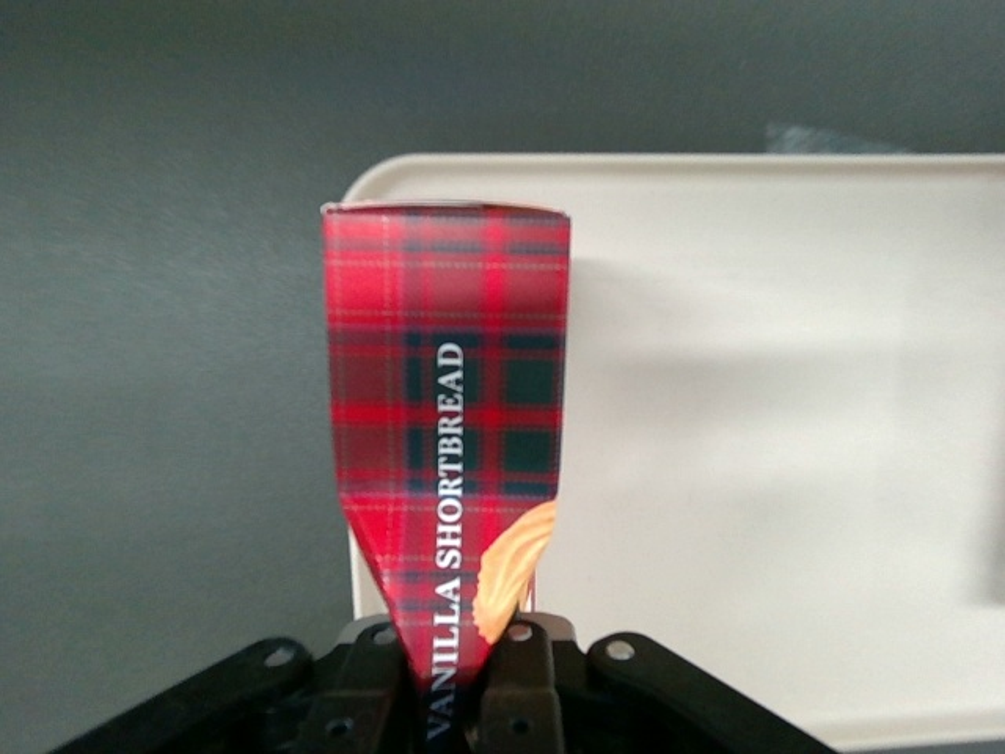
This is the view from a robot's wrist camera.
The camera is 9.9 inches above the table.
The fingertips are 3.8 inches off the table.
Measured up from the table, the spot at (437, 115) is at 0.0 inches.
